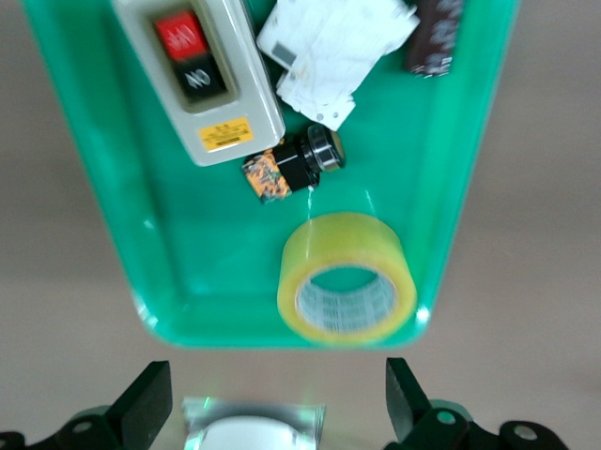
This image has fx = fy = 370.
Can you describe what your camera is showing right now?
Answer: A green tray on a plain surface holds a roll of yellowish tape, a small dark bottle, a grey box with red and black buttons, some white paper-like pieces and a dark brown item, with black gripper fingers at the bottom of the view.
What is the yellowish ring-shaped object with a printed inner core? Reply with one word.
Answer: Tape
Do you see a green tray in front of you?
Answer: Yes, there is one.
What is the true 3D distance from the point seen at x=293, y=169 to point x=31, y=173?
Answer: ~8.2 inches.
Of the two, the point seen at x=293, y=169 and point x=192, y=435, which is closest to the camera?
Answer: The point seen at x=293, y=169.
